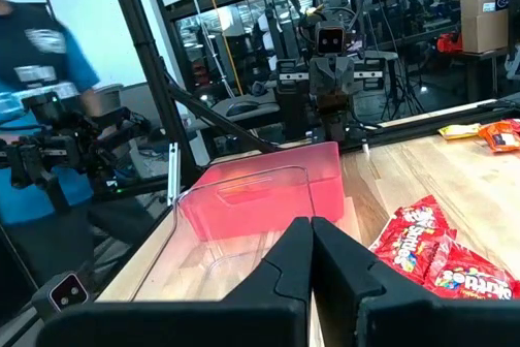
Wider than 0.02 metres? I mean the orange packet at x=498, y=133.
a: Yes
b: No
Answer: a: Yes
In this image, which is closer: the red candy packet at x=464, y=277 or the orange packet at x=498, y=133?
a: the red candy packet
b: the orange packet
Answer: a: the red candy packet
